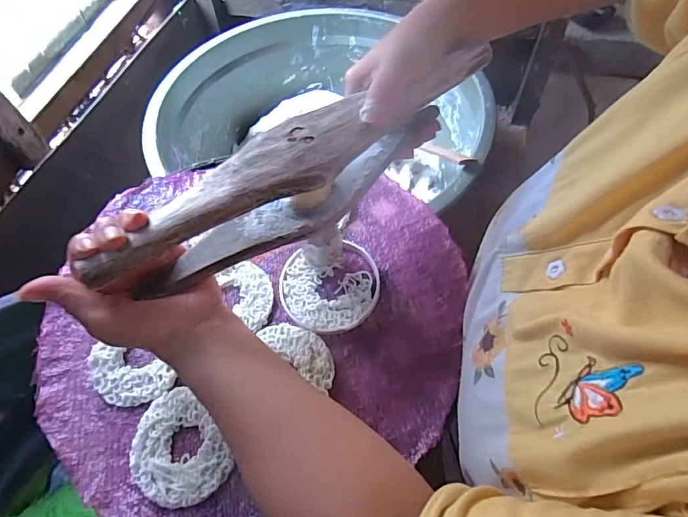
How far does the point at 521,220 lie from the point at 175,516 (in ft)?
1.021

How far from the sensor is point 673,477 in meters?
0.164

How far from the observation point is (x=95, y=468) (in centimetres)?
32.9

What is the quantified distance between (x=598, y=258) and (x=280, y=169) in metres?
0.193

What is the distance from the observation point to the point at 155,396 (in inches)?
13.98

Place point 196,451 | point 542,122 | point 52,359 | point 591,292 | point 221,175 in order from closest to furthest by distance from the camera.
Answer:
point 591,292 < point 221,175 < point 196,451 < point 52,359 < point 542,122

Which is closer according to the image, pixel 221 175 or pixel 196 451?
pixel 221 175

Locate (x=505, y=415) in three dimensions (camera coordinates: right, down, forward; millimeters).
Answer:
(86, 84, 253)

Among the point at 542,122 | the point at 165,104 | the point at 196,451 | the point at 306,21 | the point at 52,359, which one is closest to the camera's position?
the point at 196,451

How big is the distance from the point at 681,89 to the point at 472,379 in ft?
0.636

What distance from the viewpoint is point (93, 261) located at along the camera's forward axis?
263 millimetres

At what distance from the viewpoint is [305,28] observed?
0.662 meters

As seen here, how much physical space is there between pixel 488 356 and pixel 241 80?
558 mm

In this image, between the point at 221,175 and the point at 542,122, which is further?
the point at 542,122

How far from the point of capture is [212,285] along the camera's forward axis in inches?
12.46

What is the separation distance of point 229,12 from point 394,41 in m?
0.526

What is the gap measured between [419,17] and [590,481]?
291 millimetres

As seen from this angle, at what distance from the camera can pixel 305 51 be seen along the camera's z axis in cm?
68.8

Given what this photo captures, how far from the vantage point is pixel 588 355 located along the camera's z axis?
0.224 m

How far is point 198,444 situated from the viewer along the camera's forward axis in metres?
0.339

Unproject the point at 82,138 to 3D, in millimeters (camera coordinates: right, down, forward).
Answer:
(-333, -152, 555)

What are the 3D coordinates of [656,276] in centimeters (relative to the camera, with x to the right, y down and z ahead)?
(12.7, 0.7, 19.4)
